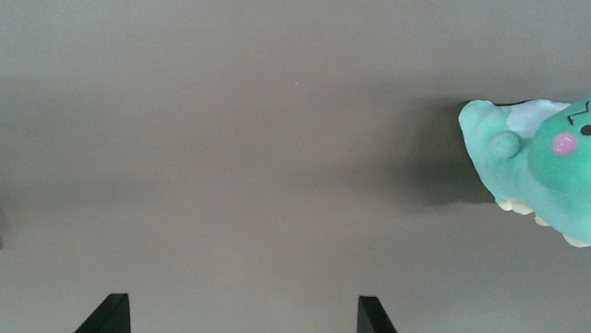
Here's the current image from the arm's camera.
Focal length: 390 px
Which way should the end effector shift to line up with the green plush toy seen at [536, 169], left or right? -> right
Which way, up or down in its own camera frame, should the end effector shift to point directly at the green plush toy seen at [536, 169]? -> up
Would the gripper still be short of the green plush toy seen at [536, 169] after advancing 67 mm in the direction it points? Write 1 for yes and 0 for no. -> 1
